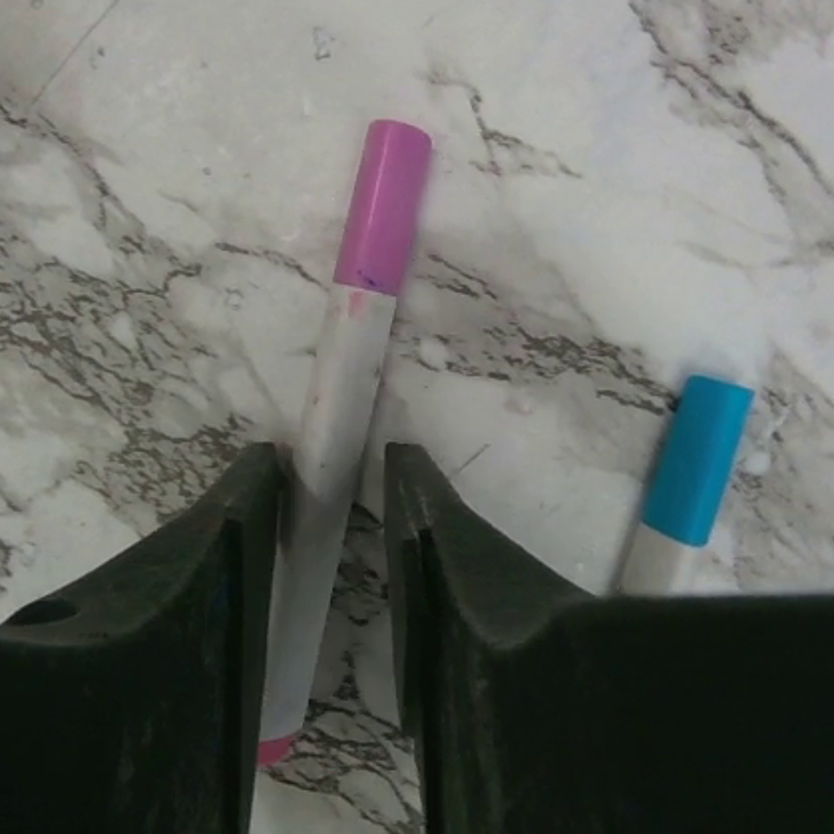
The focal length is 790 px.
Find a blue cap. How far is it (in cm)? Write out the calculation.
Pixel: (697, 456)
Opposite edges: (670, 539), (723, 380)
Size in the image = sqrt((723 - 670)^2 + (539 - 380)^2) = 168 px
Physical size ≈ 3.1 cm
Distance from the camera = focal length * physical size / size in the image = 790 * 3.1 / 168 = 14.6 cm
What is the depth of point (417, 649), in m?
0.081
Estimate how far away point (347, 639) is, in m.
0.156
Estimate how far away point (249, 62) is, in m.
0.149
